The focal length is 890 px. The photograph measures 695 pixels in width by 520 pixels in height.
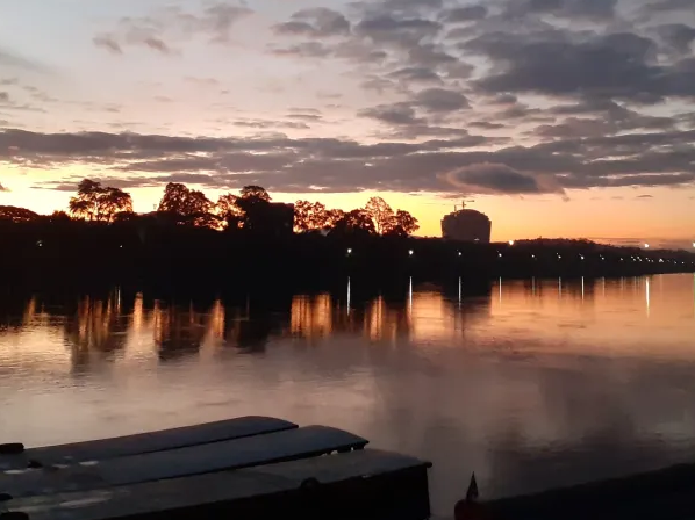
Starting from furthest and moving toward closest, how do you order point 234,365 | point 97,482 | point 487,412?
point 234,365 → point 487,412 → point 97,482

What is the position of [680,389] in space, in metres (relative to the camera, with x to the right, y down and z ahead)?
(19.81, 7.69, 53.16)

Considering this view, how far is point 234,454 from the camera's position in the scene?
2386cm

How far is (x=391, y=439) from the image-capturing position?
122ft

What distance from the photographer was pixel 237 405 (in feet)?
145

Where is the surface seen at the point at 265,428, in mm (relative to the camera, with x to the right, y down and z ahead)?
(-2378, 4931, 26957)

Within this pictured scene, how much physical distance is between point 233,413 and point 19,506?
2424 cm

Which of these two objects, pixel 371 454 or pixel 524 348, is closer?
pixel 371 454

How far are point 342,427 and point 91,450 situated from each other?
683 inches

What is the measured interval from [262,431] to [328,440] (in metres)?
2.41

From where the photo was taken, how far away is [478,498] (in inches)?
1084

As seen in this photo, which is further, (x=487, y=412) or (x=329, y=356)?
(x=329, y=356)

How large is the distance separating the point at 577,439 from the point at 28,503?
25.2 m

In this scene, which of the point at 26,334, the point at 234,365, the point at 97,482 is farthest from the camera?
the point at 26,334

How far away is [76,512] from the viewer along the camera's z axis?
1781cm

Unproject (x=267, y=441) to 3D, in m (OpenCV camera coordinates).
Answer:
(-2.17, 4.97, 25.30)

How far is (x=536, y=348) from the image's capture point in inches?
2900

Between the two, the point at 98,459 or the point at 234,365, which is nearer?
the point at 98,459

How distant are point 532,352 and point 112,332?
34.5 m

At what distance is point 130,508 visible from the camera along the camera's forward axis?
18.2m

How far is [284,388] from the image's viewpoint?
1954 inches

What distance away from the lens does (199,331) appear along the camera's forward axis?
78.5m

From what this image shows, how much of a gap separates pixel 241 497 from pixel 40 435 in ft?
68.4
